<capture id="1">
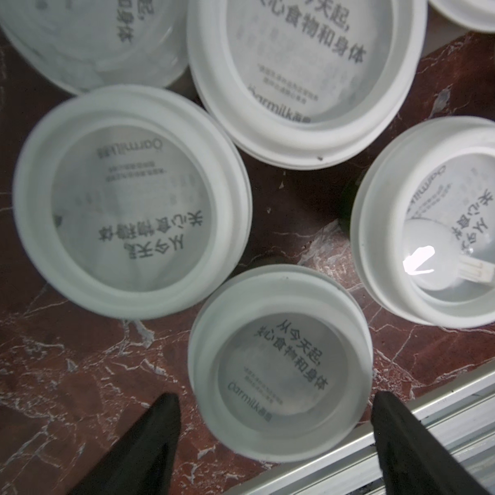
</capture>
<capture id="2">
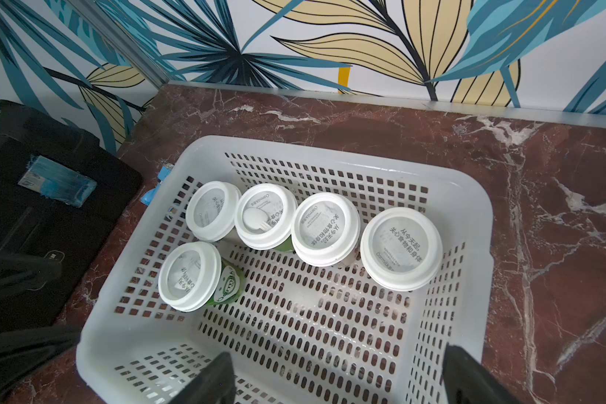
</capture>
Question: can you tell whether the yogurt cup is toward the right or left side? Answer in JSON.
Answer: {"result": "right"}

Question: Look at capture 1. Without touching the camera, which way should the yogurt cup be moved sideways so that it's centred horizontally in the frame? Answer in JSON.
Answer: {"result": "right"}

